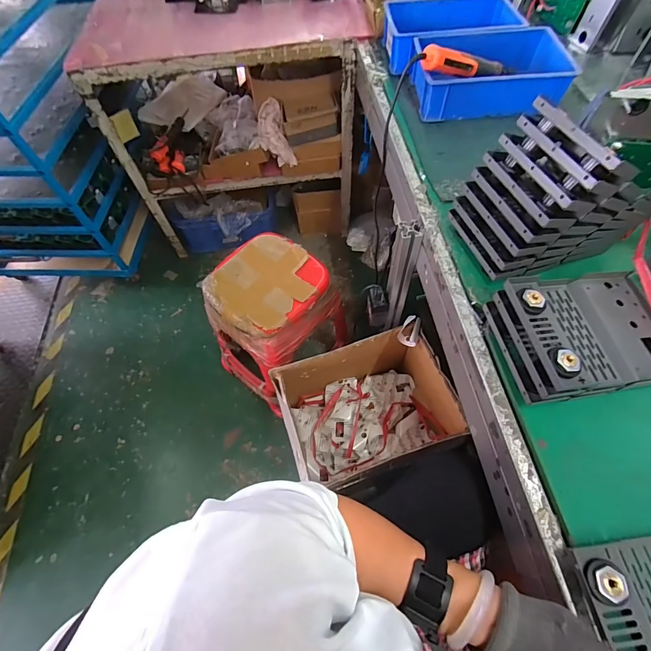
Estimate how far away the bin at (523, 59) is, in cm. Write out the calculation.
Endpoints: (411, 82), (578, 66)
Real size: about 36.3 cm
Size in the image = sqrt((578 - 411)^2 + (82 - 66)^2) = 168 px
Focal length: about 350 px
Distance = focal length * real size / size in the image = 350 * 36.3 / 168 = 75.6 cm
